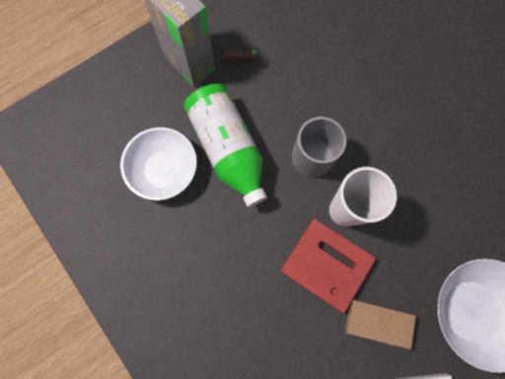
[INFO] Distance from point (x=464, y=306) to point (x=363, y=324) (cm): 15
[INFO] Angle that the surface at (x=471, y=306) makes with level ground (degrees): 0
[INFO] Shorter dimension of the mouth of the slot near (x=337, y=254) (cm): 1
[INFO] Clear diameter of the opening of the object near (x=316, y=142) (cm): 6
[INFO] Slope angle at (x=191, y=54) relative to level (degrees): 90
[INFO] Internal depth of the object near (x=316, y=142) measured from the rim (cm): 7
